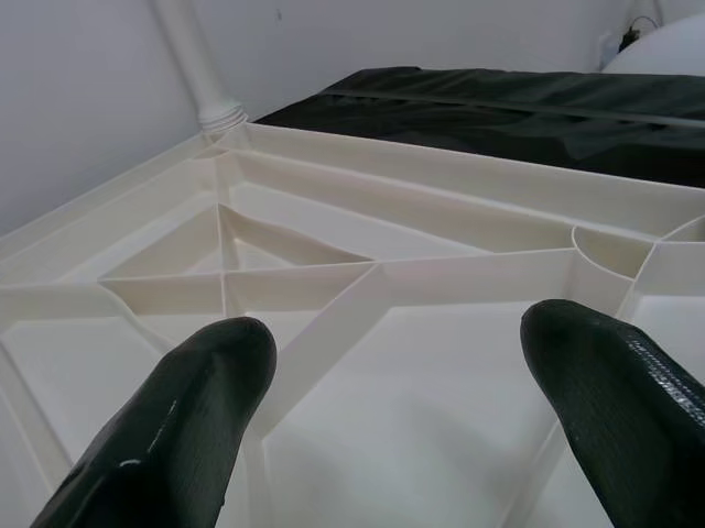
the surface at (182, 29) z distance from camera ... 42.3 cm.
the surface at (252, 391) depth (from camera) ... 9.6 cm.
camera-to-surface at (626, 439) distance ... 6.8 cm.
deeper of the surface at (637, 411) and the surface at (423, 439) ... The surface at (423, 439).
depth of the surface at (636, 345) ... 7.1 cm.
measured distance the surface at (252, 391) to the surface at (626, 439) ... 6.9 cm.
